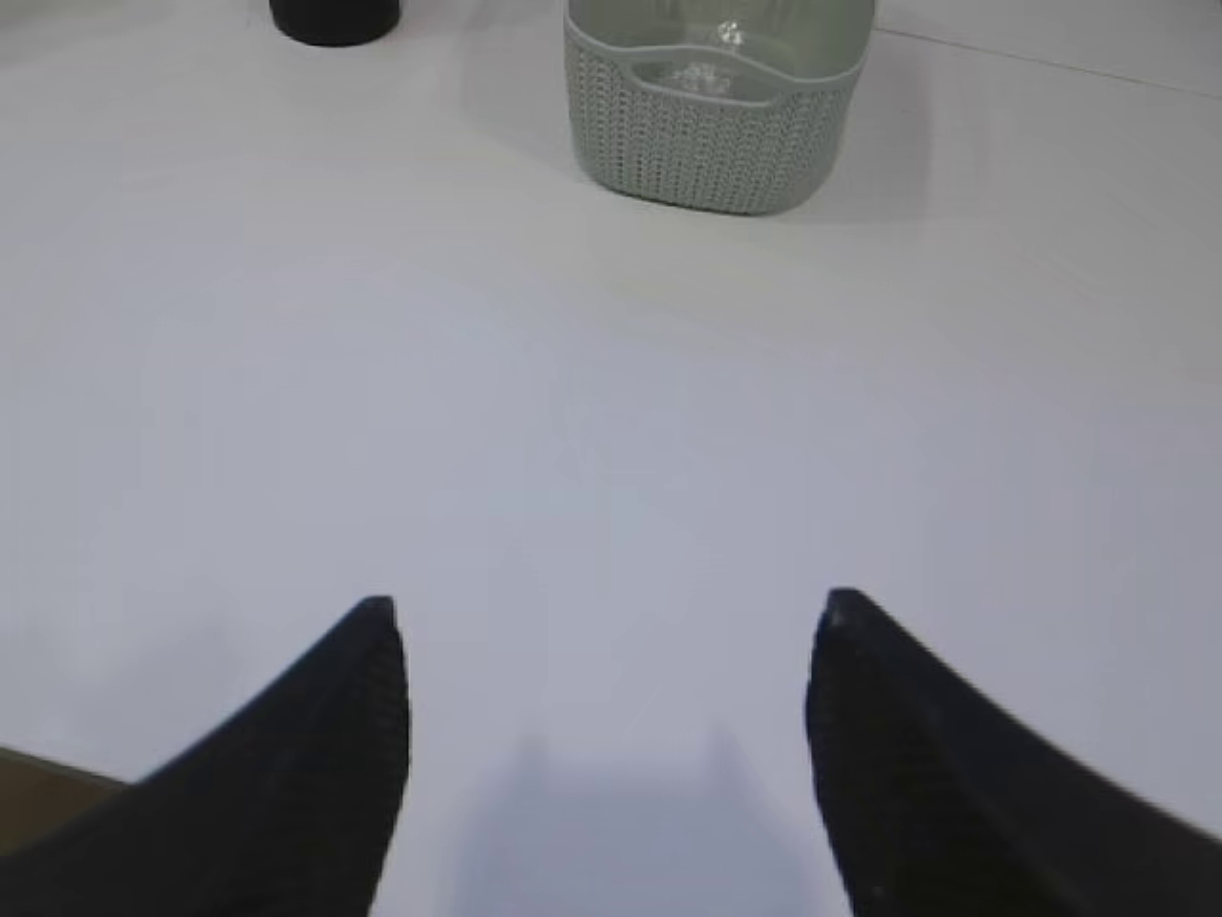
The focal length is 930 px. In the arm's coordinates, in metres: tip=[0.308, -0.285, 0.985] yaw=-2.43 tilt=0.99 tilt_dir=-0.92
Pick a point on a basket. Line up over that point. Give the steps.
Basket: at (716, 123)
Spot straight below the gripper: (529, 854)
Gap right in the picture ≈ 0.078 m
Gap up in the picture ≈ 0.317 m
Picture right, in the arm's axes = (cos(yaw), sin(yaw)) = (cos(-2.43), sin(-2.43)) = (-0.757, -0.653)
Picture up, in the arm's axes = (-sin(yaw), cos(yaw)) = (0.653, -0.757)
Move = gap right × picture right + gap up × picture up = 0.078 × (-0.757, -0.653) + 0.317 × (0.653, -0.757) = (0.148, -0.291) m
Goal = tip + move = (0.308, -0.285) + (0.148, -0.291) = (0.456, -0.576) m
Distance to move = √(0.148² + (-0.291)²) = 0.326 m
Already lined up (within 0.02 m)? 0.326 ≥ 0.02, so no
